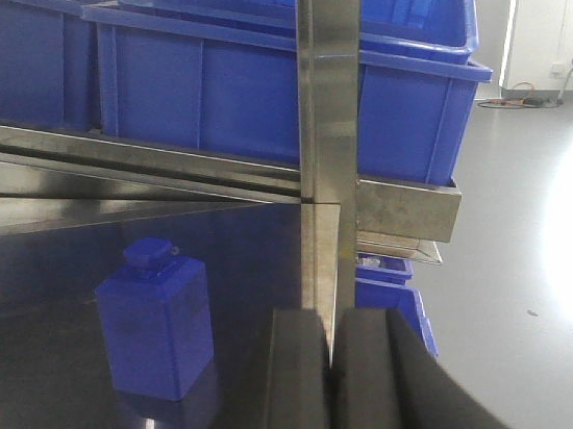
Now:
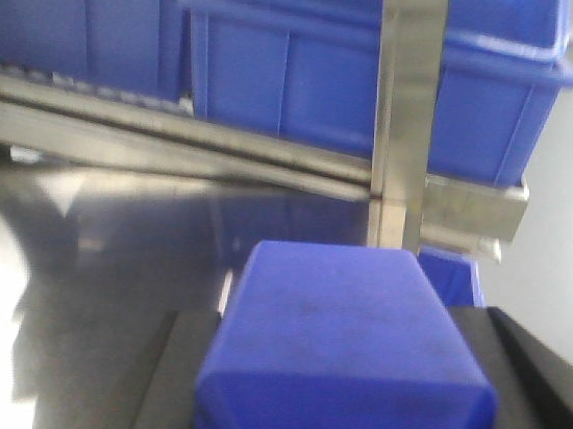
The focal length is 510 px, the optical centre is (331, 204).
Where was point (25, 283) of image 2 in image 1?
out of view
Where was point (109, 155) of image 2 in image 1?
[6, 184]
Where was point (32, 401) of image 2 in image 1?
out of view
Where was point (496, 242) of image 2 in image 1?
[434, 244]
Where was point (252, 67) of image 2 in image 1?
[166, 80]
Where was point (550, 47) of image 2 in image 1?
[463, 45]
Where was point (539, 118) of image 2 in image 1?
[461, 113]
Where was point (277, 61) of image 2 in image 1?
[192, 72]
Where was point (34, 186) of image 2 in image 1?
out of view
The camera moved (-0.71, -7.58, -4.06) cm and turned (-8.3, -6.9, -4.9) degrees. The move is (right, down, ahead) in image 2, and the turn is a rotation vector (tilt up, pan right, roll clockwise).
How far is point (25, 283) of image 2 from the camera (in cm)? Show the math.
Match in image 1: out of view, so can't triangulate
Estimated depth: about 44.5 cm
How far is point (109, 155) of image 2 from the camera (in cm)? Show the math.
Match in image 1: (6, 184)
Lens distortion: small
Without the rotation = (6, 184) rotated by (8.3, 6.9, 4.9) degrees = (87, 89)
Shift in y = 89 - 155 = -66 px
Pixels from centre = 89 - 204 = -115 px
Depth = (focal length * move down - pixels from centre * move ahead) / shift = (510 * (-7.58) - (-115) * (-4.06)) / (-66) = (-3865.8 - 466.9) / (-66) = -4332.7 / (-66) = 65.6 cm
